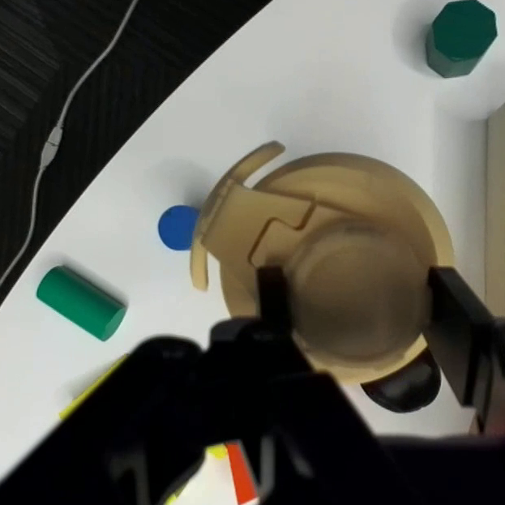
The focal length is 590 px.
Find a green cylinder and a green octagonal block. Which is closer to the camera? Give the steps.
Green cylinder: pixel (80, 303), depth ≈ 41.1 cm
Green octagonal block: pixel (462, 36), depth ≈ 36.3 cm
Compare the depths: 36.3 < 41.1
Closer: green octagonal block
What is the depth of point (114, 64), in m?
1.108
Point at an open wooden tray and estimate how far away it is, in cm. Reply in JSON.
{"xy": [502, 212], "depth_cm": 34.7}
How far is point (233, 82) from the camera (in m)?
0.419
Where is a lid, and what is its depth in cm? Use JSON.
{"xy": [358, 287], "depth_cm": 15.9}
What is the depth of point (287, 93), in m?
0.414
